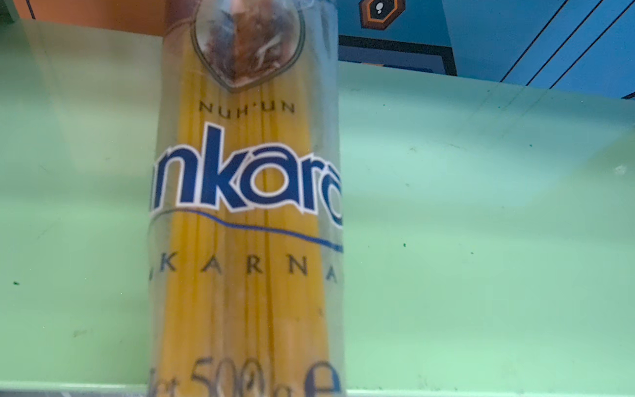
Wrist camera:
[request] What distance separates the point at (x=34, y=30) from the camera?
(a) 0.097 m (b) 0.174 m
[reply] b
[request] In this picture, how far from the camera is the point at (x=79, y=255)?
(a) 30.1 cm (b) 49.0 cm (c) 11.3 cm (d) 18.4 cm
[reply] c
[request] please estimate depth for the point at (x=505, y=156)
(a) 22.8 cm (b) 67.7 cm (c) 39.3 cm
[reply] a
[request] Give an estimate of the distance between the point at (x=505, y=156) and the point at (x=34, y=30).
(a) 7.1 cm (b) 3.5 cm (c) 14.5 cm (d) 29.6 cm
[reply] d
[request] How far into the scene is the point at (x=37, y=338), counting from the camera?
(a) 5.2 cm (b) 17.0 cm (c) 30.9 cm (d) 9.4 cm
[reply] d
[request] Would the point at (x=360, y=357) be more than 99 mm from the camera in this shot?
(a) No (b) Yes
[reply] b
